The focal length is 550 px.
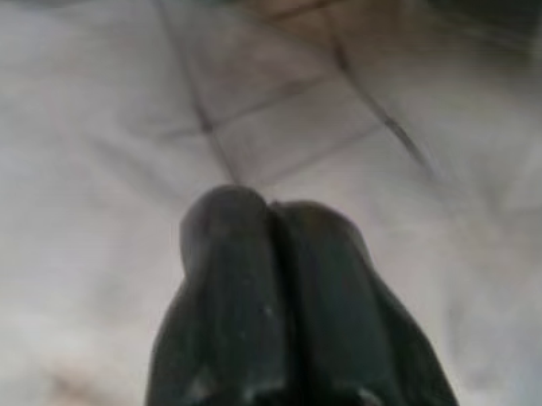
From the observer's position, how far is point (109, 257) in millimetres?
942

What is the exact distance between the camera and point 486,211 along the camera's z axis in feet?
3.603

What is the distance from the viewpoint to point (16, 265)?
36.35 inches

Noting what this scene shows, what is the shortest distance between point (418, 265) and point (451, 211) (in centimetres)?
15.9

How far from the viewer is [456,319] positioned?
0.941m

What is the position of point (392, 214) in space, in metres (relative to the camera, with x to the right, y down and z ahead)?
(0.229, 0.020, 1.076)

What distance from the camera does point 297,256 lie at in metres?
0.077

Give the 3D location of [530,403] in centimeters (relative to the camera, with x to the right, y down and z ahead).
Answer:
(38.7, 30.0, 88.7)

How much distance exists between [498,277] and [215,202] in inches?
39.34

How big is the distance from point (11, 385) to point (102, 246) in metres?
0.261

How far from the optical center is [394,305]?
0.254ft

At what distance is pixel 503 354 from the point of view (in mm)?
916

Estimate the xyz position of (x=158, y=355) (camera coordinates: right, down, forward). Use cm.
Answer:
(-1.5, 2.0, 7.1)

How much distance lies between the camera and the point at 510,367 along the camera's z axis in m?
0.907

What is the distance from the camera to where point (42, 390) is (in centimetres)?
82.2
